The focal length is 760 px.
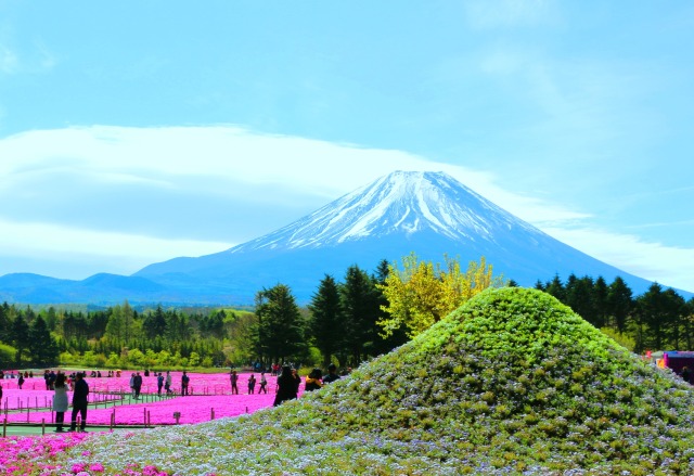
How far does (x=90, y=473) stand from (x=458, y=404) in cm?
993

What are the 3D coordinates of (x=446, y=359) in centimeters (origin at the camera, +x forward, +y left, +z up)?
(2366, -308, -377)

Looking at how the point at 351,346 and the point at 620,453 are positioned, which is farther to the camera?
the point at 351,346

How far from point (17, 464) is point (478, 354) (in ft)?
44.1

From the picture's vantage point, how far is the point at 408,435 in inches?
805

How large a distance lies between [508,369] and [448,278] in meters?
33.4

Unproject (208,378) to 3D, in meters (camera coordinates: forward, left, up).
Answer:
(75.56, 13.72, -13.99)

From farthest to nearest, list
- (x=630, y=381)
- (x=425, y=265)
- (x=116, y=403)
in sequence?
(x=425, y=265)
(x=116, y=403)
(x=630, y=381)

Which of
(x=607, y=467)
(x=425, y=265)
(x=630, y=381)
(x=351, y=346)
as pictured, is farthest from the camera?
(x=351, y=346)

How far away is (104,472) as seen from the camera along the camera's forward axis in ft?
61.1

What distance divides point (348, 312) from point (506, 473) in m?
62.0

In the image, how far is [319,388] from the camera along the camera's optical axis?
25984mm

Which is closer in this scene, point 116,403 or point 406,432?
point 406,432

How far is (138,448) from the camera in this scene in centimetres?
2109

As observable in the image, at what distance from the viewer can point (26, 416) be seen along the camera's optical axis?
3641cm

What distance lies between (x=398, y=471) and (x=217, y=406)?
959 inches

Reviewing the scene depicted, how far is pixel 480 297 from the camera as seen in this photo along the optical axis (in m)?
26.9

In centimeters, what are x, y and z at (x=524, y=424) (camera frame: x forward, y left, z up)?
(2039, -475, -500)

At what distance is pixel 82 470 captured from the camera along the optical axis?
19.0m

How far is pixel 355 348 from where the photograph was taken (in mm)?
78875

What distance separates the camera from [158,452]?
20.3 m

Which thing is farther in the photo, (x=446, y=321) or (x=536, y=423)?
(x=446, y=321)

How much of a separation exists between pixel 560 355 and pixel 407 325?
135ft
